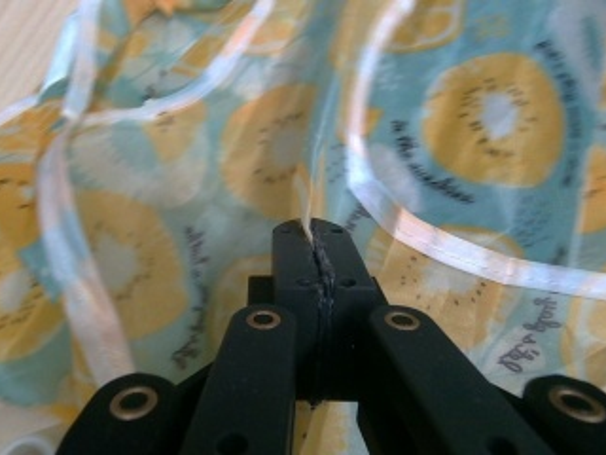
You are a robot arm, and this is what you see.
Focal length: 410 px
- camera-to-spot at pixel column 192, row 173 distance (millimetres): 135
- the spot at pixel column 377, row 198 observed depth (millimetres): 118
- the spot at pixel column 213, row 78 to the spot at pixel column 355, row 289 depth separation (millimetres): 72
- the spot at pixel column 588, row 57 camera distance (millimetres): 149
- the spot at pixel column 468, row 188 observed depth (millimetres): 125
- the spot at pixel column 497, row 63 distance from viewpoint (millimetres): 138
